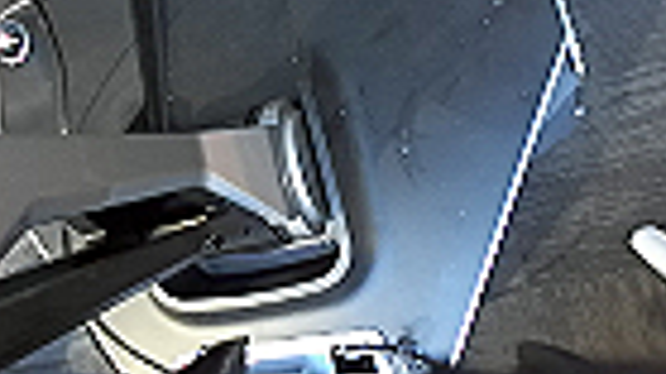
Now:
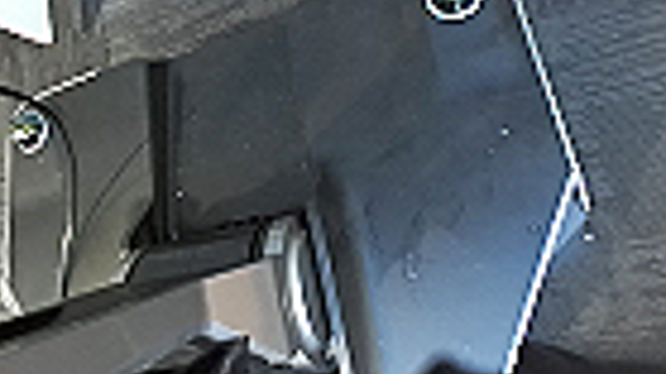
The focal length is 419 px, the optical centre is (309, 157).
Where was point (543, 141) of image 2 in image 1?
[538, 7]
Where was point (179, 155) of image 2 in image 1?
[168, 59]
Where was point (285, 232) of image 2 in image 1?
[280, 108]
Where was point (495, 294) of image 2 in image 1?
[489, 163]
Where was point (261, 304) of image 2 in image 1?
[258, 166]
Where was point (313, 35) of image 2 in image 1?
out of view
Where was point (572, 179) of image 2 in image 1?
[566, 43]
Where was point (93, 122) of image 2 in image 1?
[76, 28]
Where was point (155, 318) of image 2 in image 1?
[152, 149]
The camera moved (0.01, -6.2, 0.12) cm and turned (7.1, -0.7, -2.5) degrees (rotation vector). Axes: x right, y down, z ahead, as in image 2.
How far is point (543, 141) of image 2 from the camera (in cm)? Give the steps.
In image 1: (538, 7)
Lens distortion: small
Corrected for the turn = (538, 7) rotated by (-7.1, 0.7, 2.5) degrees = (542, 72)
Parallax in y = 72 - 141 = -69 px
Pixels from centre = 72 - 157 = -85 px
Depth = (focal length * move down - pixels from centre * move ahead) / parallax = (419 * (-6.2) - (-85) * 0.12) / (-69) = (-2597.8 - (-10.2)) / (-69) = -2587.6 / (-69) = 37.5 cm
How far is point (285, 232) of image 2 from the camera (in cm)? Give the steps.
In image 1: (280, 108)
Lens distortion: small
Corrected for the turn = (280, 108) rotated by (-7.1, 0.7, 2.5) degrees = (286, 159)
Parallax in y = 159 - 232 = -73 px
Pixels from centre = 159 - 157 = 2 px
Depth = (focal length * move down - pixels from centre * move ahead) / parallax = (419 * (-6.2) - 2 * 0.12) / (-73) = (-2597.8 - 0.24) / (-73) = -2598.04 / (-73) = 35.6 cm
